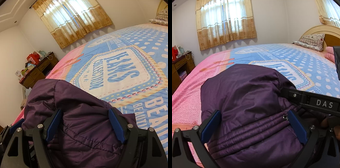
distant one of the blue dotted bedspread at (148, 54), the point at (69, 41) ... The point at (69, 41)
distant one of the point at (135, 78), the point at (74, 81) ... The point at (74, 81)
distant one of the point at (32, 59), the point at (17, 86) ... The point at (32, 59)
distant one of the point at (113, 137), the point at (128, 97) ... The point at (128, 97)
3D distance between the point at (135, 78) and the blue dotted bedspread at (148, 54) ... 5.0 inches
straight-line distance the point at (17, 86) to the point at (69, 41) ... 65.0 inches
